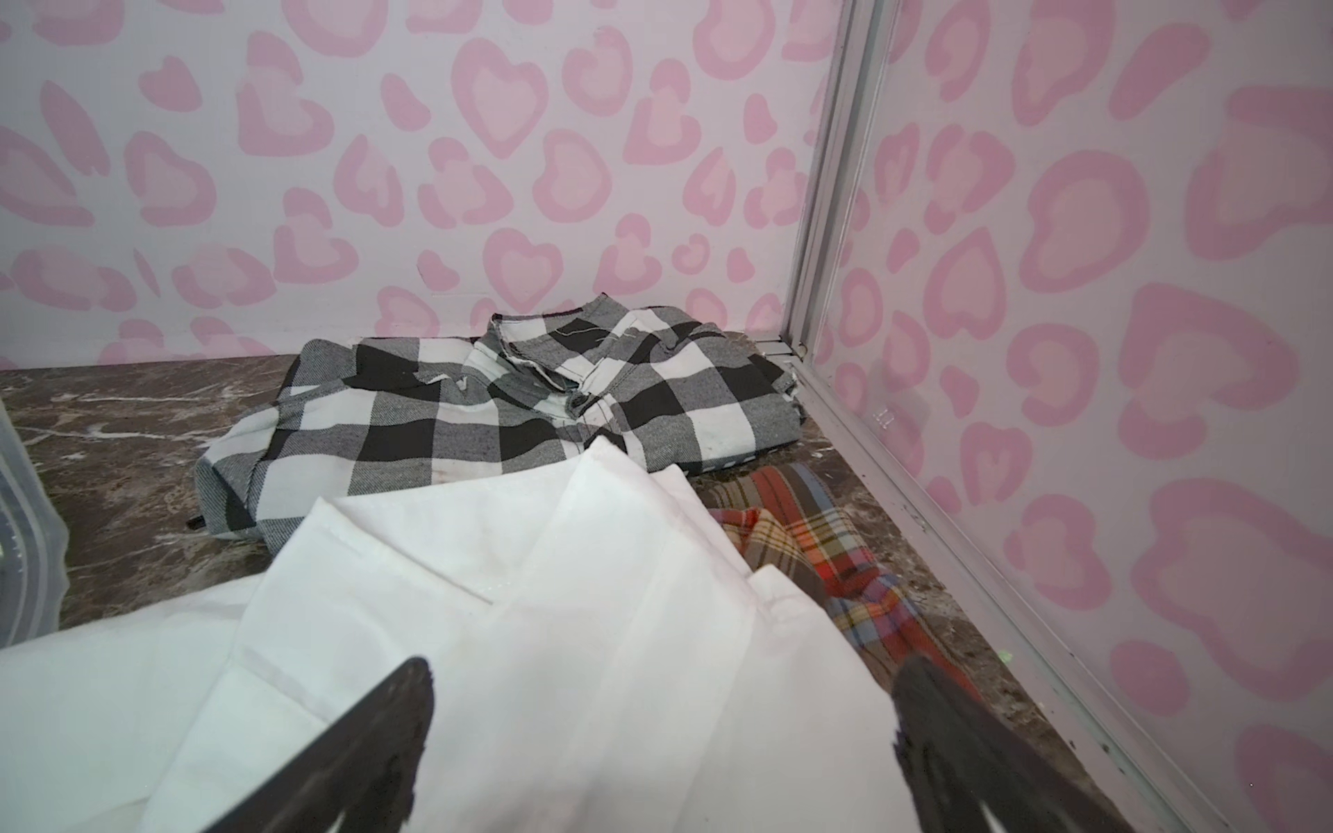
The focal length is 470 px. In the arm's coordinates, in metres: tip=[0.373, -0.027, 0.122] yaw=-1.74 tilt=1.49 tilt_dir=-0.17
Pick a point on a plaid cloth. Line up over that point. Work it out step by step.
Plaid cloth: at (821, 548)
Spot straight below the gripper: (658, 770)
Offset right in the image: about 0.084 m
Offset up in the image: about 0.120 m
Image right, in the arm's axes = (cos(yaw), sin(yaw)) = (cos(-1.74), sin(-1.74)) = (-0.168, -0.986)
Image up, in the arm's axes = (-sin(yaw), cos(yaw)) = (0.986, -0.168)
Move = offset right * image right + offset up * image up = 0.084 * (-0.168, -0.986) + 0.120 * (0.986, -0.168) = (0.104, -0.103) m
Goal = tip + move = (0.373, -0.027) + (0.104, -0.103) = (0.477, -0.130) m
Length of the move = sqrt(0.104^2 + (-0.103)^2) = 0.146 m
Already lined up (within 0.02 m)? 0.146 >= 0.02, so no
